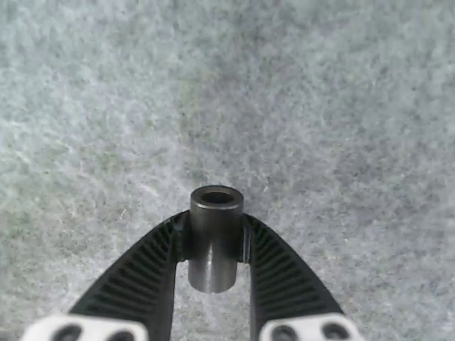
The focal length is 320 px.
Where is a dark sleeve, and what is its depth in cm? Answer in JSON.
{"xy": [215, 245], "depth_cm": 11.1}
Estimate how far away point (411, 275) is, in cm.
14.2
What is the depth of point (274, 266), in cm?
9.8
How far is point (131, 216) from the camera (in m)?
0.141
